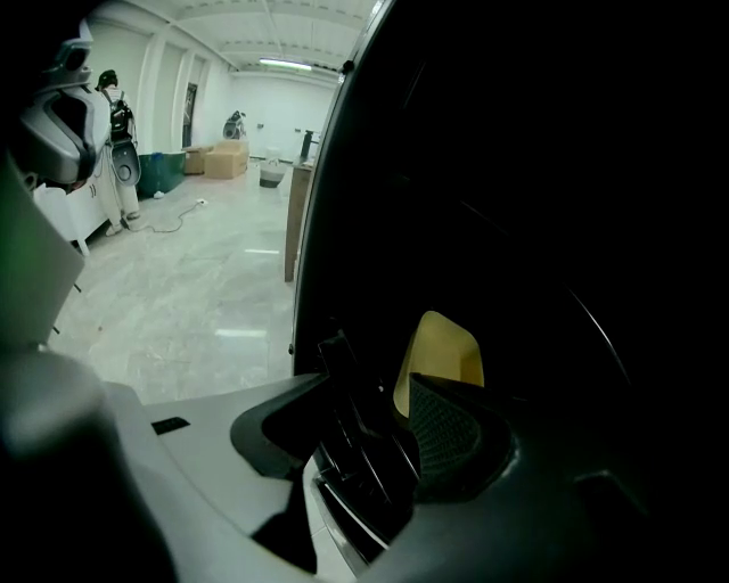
Please verify whether the lens is less than 59 cm from point [441, 326]. Return a boolean.

True

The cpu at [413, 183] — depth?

I can't spot any cpu.

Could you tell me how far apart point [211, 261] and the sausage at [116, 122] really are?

No sausage in view, so I can't say.

Locate any container with one point.

[447, 345]

